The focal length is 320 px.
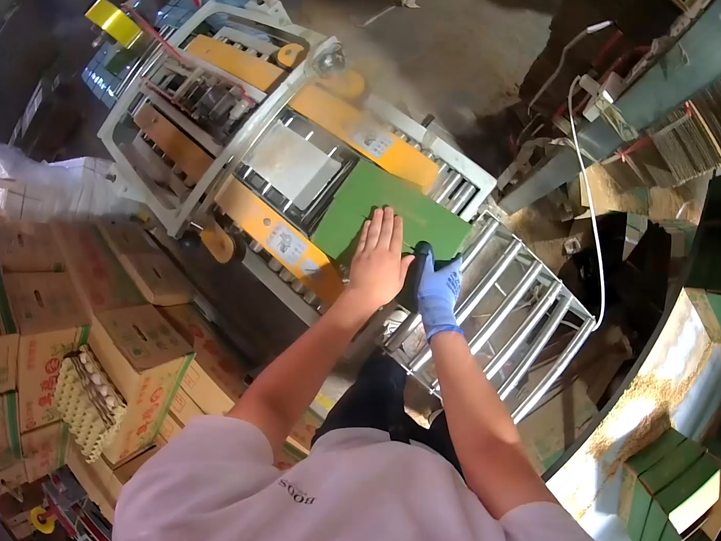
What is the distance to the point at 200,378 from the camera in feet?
3.519

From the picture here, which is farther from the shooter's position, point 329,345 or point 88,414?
point 88,414

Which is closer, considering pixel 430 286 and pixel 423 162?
pixel 430 286

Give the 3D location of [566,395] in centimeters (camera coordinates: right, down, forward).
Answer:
(76.4, 45.6, 92.2)

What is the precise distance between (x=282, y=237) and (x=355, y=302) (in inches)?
9.11

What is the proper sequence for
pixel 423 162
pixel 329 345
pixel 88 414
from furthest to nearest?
pixel 88 414 → pixel 423 162 → pixel 329 345

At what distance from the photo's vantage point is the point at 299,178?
1.982 ft

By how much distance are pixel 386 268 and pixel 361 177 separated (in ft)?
0.639

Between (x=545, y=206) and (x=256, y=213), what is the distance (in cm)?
123.6

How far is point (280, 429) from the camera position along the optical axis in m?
0.388

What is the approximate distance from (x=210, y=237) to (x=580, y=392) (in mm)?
1287

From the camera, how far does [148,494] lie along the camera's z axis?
14.1cm

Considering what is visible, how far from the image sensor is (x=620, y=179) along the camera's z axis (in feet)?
2.250

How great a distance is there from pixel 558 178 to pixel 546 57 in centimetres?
41.4

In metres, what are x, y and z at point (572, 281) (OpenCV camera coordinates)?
(0.975, 0.046, 1.222)

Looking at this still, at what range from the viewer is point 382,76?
143.7 centimetres

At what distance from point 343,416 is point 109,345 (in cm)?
80.4

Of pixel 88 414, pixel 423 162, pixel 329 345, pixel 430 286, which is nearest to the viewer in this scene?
pixel 329 345

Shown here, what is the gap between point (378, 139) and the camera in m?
0.587

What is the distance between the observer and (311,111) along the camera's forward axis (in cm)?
59.8

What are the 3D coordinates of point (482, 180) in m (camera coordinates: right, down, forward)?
(0.271, -0.201, 0.649)

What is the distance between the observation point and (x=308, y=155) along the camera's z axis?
600 millimetres

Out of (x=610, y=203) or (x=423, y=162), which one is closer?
(x=423, y=162)
